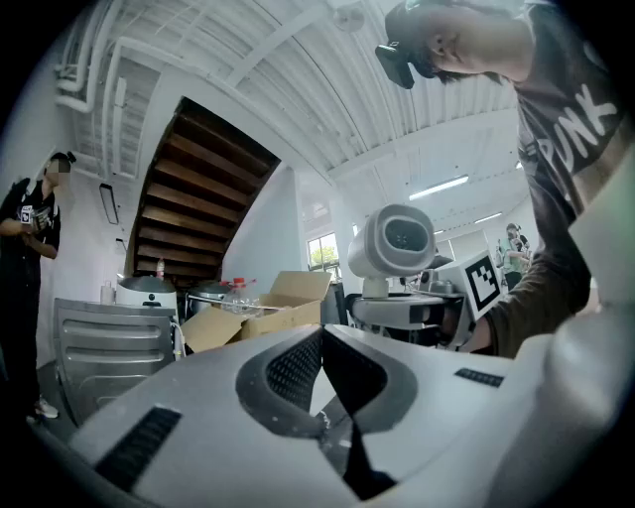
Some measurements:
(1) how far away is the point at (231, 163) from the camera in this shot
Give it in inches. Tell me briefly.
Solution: The point at (231, 163) is at a depth of 56.6 in.
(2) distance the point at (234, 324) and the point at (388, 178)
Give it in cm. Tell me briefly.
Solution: The straight-line distance between the point at (234, 324) and the point at (388, 178) is 294.5 cm.
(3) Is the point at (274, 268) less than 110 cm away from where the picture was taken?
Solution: no
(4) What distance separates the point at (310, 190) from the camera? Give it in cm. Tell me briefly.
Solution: In this image, the depth of the point at (310, 190) is roughly 215.4 cm.
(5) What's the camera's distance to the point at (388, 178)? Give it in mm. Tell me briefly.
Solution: From the lens, the point at (388, 178) is about 2384 mm away.
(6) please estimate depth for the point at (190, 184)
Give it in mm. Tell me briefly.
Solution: The point at (190, 184) lies at roughly 1264 mm from the camera.
